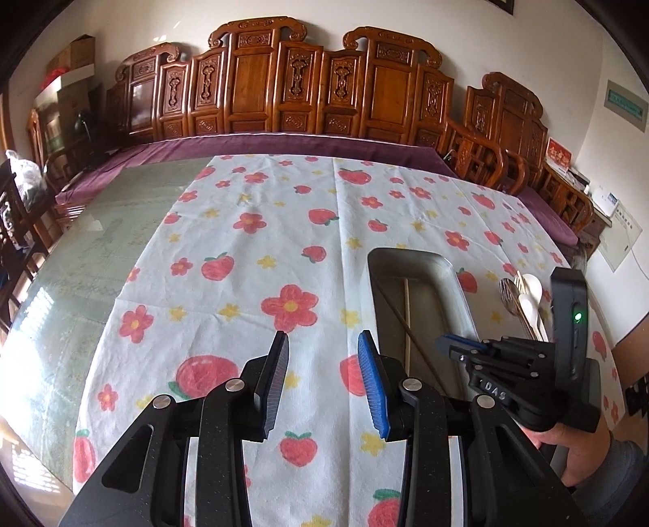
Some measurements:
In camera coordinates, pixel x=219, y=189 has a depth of 474mm.
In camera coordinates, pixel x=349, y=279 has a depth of 341mm.
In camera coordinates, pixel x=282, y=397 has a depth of 229mm.
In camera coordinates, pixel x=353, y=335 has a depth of 285mm.
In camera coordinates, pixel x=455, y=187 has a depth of 605mm.
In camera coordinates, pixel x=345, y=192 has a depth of 494mm.
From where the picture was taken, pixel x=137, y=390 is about 202mm away.
